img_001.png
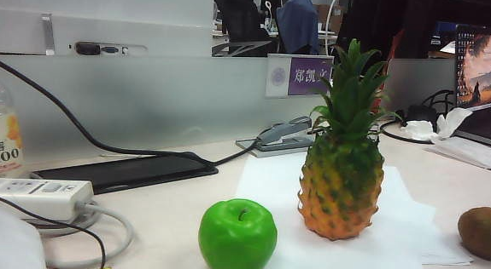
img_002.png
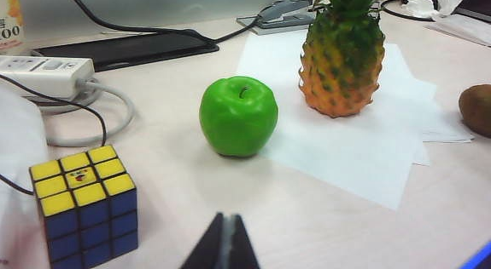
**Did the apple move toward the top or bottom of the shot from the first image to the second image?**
Top

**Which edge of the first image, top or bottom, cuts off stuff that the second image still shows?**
Bottom

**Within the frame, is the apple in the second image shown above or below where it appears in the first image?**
Above

